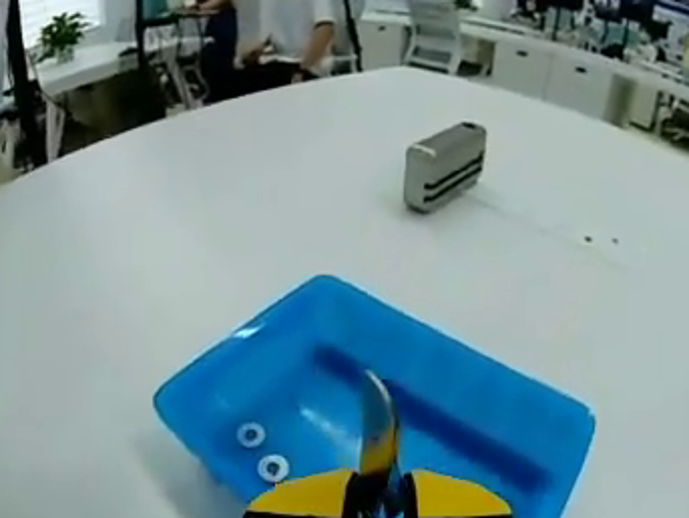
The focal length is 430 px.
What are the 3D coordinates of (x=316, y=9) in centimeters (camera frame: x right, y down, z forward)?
(-14.5, -111.9, 166.9)

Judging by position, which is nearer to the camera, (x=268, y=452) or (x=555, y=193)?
(x=268, y=452)

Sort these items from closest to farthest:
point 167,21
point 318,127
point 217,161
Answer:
point 217,161, point 318,127, point 167,21

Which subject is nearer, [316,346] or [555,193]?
[316,346]

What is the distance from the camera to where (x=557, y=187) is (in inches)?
18.41

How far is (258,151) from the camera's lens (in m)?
0.54

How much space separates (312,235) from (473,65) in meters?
2.65

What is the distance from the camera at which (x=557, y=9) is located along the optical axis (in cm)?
351.8

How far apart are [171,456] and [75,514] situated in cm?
7.0

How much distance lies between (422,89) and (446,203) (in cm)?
51.8

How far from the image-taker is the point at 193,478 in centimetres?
19.1

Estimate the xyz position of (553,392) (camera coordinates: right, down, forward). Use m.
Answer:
(0.095, 0.062, 0.171)

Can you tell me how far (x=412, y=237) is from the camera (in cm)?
37.2

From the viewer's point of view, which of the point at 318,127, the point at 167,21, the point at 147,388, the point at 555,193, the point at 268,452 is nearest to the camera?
the point at 268,452

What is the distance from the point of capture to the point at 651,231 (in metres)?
0.39

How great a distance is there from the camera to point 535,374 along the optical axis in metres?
0.25

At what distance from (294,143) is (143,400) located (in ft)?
1.35

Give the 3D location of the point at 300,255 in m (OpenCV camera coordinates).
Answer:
(-0.037, -0.002, 0.350)

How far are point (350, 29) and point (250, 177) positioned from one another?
1.76m

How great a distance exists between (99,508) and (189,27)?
2.28 meters

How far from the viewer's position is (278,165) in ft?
1.63

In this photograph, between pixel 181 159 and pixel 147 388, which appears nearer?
pixel 147 388

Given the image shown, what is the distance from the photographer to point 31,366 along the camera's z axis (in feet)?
0.79
